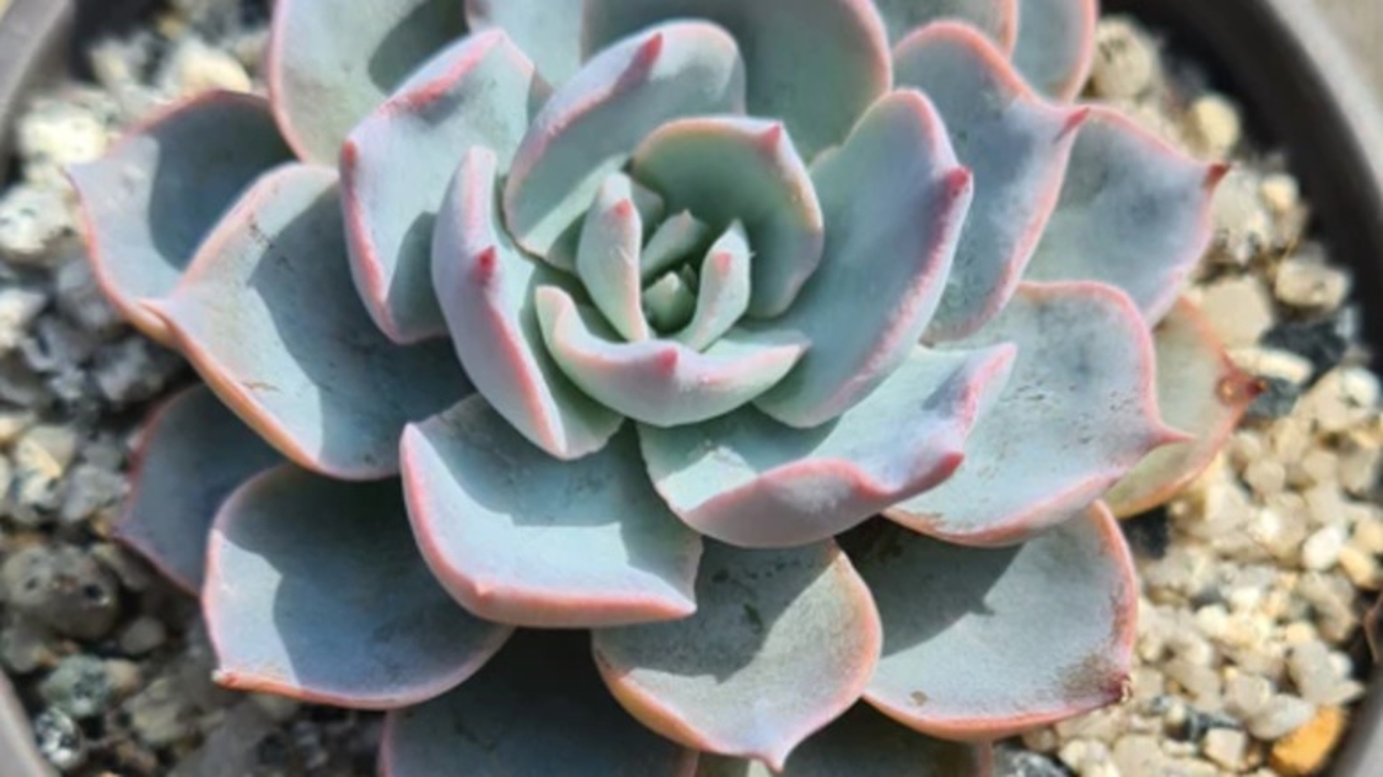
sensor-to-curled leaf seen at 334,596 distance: 21.2 cm
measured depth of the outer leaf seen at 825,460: 19.5 cm
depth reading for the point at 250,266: 21.2 cm
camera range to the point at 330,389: 21.3 cm
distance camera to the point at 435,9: 22.6 cm
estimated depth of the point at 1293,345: 25.9 cm
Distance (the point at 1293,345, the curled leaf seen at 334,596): 10.4 cm
